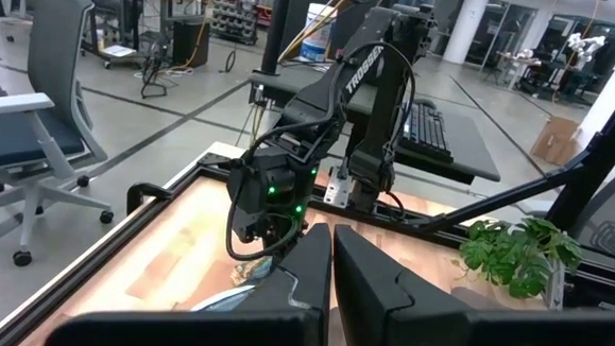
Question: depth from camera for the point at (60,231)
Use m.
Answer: Looks like 1.604 m.

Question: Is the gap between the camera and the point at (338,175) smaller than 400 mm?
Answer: no

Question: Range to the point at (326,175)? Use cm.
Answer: I'd estimate 86.3 cm.

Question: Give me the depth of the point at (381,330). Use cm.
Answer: About 6.0 cm.

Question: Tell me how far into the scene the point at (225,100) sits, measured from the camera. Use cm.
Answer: It's 357.4 cm away.

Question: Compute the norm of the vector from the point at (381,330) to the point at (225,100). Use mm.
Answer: Roughly 3703 mm.

